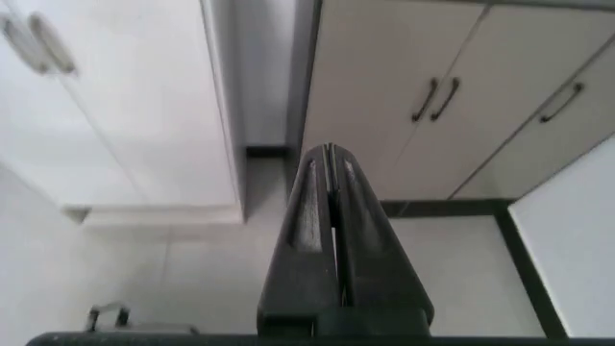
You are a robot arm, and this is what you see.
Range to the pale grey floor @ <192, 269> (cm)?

Estimated at 108.3 cm.

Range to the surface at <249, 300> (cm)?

Estimated at 107.0 cm.

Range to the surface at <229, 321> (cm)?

Estimated at 104.0 cm.

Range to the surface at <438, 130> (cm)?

Estimated at 95.9 cm.

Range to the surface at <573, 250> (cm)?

Estimated at 107.6 cm.

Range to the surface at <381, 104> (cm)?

Estimated at 81.4 cm.

